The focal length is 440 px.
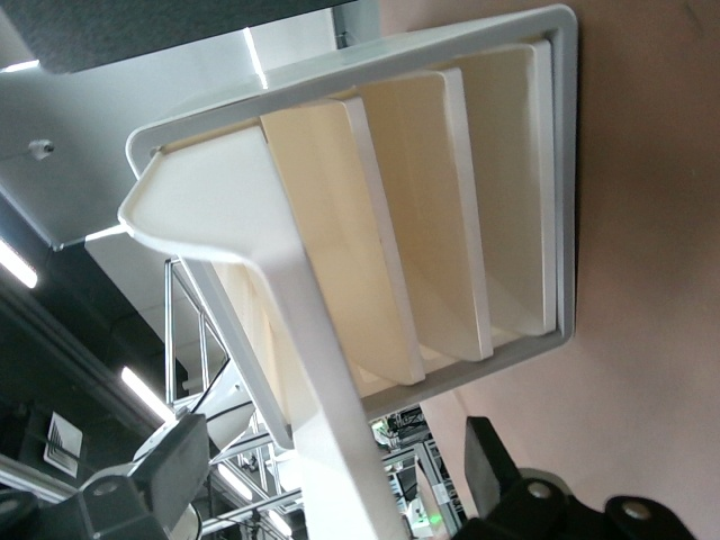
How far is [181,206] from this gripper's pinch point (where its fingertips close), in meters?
0.108

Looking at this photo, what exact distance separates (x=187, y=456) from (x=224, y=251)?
2.52 inches

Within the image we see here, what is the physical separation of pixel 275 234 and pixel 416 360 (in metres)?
0.279

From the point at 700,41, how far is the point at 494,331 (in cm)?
27.4

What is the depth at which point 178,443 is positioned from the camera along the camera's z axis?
12.7cm

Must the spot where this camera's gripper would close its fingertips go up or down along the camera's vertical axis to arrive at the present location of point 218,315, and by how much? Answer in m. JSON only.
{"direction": "up", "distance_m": 0.034}

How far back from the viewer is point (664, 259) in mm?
274

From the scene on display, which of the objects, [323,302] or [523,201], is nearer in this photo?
[323,302]

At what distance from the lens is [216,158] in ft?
0.743

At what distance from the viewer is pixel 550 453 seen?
1.779 feet

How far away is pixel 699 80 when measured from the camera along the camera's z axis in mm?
219

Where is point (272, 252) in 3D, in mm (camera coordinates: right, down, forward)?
(-26, -6, 124)

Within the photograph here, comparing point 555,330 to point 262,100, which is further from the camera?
point 555,330

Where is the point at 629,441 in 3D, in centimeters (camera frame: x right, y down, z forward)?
(22.8, 14.3, 37.1)

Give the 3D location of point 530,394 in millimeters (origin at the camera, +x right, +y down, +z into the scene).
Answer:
(211, 151, 549)

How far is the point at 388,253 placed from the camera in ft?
1.069

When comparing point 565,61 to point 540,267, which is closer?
point 565,61

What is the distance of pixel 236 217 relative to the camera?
151 millimetres

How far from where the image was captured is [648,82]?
0.247 meters

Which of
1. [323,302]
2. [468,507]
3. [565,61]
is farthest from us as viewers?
[468,507]

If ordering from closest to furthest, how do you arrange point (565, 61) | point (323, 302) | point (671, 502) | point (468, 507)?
point (323, 302)
point (565, 61)
point (671, 502)
point (468, 507)

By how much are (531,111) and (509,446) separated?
22.01 inches

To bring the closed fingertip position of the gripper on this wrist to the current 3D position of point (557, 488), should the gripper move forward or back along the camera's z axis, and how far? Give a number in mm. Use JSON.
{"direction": "back", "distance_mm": 60}

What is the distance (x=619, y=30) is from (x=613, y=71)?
2.2 centimetres

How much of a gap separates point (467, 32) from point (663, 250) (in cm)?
18.4

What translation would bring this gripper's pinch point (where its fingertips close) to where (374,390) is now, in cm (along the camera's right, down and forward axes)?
(2.0, 4.5, 24.0)

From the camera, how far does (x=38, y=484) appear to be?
50.19 inches
